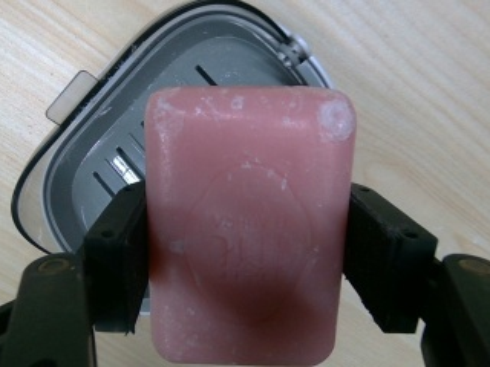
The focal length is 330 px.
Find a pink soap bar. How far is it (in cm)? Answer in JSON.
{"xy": [251, 146], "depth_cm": 7.6}
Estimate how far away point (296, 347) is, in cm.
8.5
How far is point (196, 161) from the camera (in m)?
0.08
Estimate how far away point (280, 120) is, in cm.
7.4
